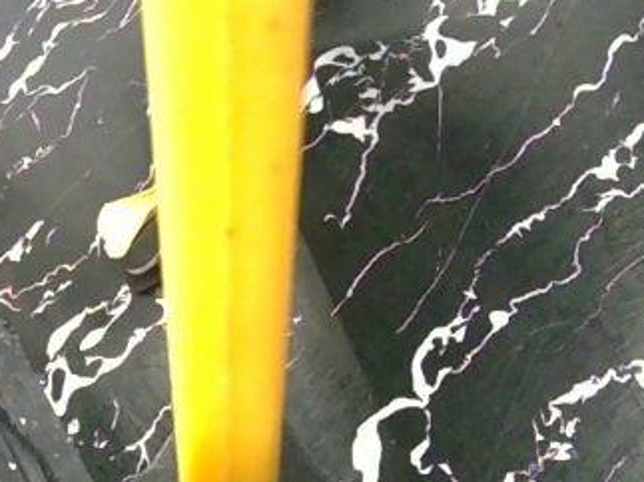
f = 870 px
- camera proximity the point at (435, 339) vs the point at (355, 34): The point at (435, 339)
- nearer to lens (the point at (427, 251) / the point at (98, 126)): The point at (427, 251)
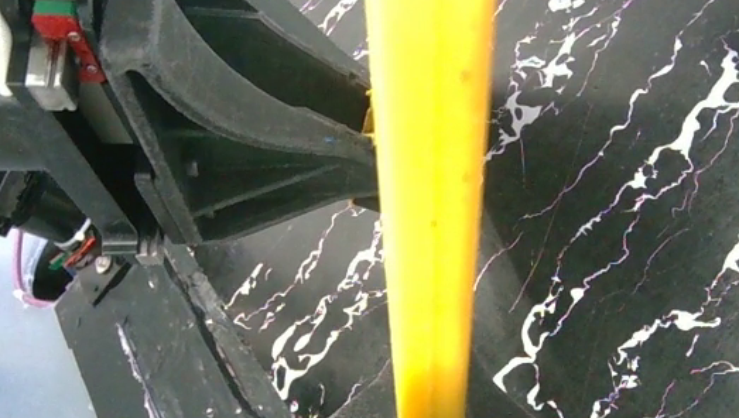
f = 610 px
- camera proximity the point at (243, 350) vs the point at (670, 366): The point at (670, 366)
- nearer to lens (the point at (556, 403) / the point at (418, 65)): The point at (418, 65)
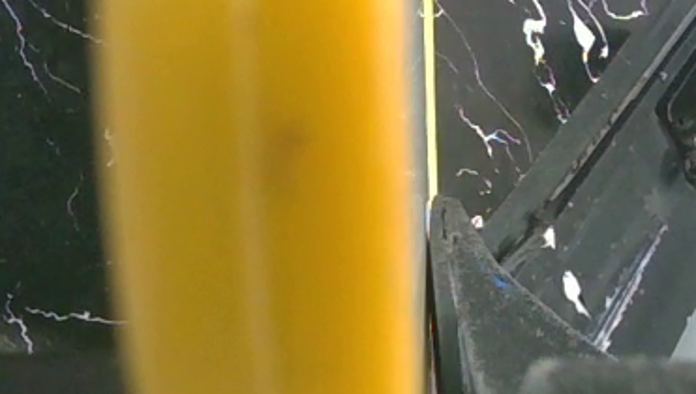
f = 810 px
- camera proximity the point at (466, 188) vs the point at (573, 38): The point at (466, 188)
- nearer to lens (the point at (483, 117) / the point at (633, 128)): The point at (483, 117)
